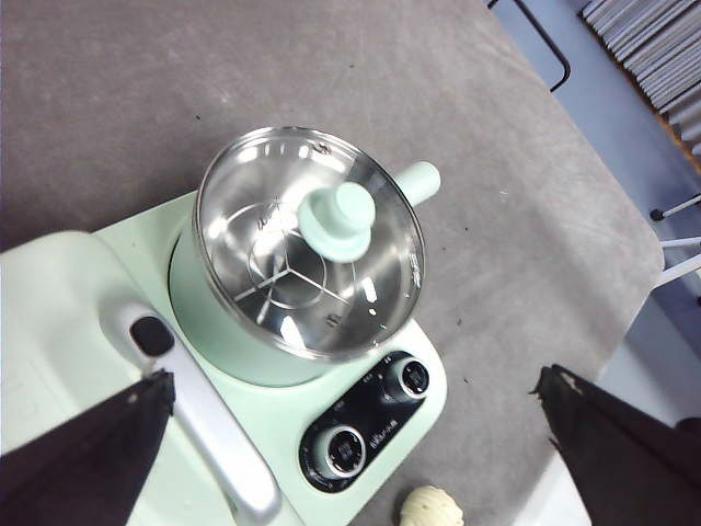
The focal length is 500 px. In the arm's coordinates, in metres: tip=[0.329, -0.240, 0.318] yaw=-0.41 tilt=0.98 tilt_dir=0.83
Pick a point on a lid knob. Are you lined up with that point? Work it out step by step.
Lid knob: pixel (334, 216)
Going straight down, the gripper lands at: (213, 478)
Error right in the image ~ 0.033 m
Error up in the image ~ 0.129 m
Image right, in the arm's axes = (cos(yaw), sin(yaw)) = (cos(-0.41), sin(-0.41)) = (0.917, -0.399)
Image up, in the arm's axes = (-sin(yaw), cos(yaw)) = (0.399, 0.917)
Move = error right * image right + error up * image up = 0.033 * (0.917, -0.399) + 0.129 * (0.399, 0.917) = (0.082, 0.105) m
Goal = tip + move = (0.329, -0.240) + (0.082, 0.105) = (0.411, -0.135) m
Length of the move = sqrt(0.082**2 + 0.105**2) = 0.133 m
Lined up (within 0.02 m)? 0.133 >= 0.02, so no
